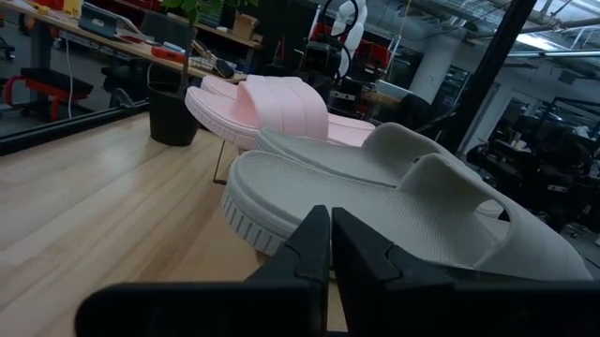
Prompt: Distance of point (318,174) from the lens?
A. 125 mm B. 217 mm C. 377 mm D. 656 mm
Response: B

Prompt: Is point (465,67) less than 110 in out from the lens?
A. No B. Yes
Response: A

